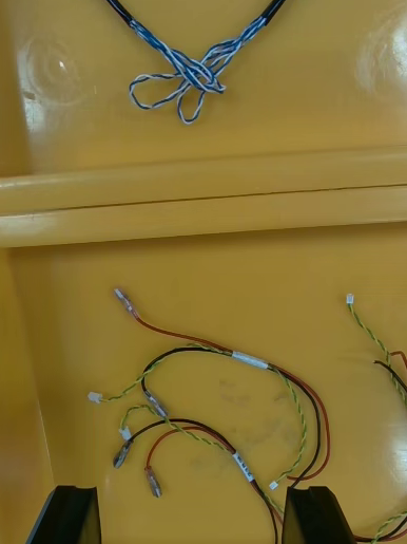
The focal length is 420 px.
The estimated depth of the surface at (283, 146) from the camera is 24 cm.
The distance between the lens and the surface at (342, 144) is 24 cm.
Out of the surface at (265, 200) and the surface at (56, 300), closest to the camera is the surface at (265, 200).
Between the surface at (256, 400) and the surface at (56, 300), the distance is 14 cm.
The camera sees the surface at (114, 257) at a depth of 25 cm.
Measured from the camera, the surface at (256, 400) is 27 cm away.
